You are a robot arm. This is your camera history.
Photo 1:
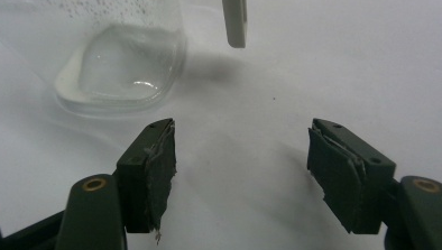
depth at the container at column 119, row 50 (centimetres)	16
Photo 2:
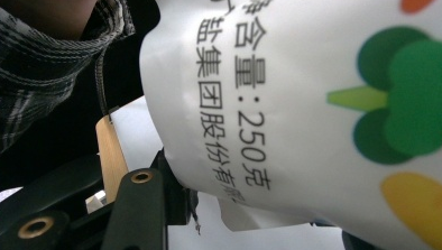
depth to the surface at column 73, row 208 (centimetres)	35
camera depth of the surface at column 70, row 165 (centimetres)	39
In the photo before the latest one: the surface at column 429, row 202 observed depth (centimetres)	6
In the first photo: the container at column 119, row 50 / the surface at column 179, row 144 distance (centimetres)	8
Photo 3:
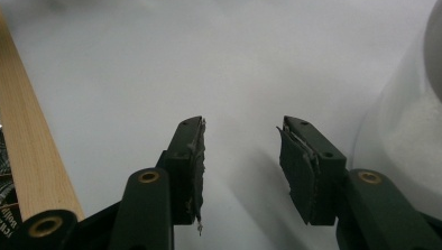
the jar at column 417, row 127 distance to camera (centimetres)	7
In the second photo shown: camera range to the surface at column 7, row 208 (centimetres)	35
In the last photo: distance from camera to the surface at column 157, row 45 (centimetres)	19
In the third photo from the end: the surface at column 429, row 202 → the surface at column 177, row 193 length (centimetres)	9
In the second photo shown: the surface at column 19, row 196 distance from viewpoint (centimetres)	36
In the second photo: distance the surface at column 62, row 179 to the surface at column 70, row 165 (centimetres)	3
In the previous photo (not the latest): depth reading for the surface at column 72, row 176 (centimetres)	37
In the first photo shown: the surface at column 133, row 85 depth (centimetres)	14
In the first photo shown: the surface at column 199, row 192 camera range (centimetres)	11
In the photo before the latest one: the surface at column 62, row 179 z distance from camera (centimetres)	37
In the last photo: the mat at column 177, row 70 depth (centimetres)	17
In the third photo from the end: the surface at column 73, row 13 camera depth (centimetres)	18
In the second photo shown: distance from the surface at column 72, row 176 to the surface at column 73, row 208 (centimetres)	5
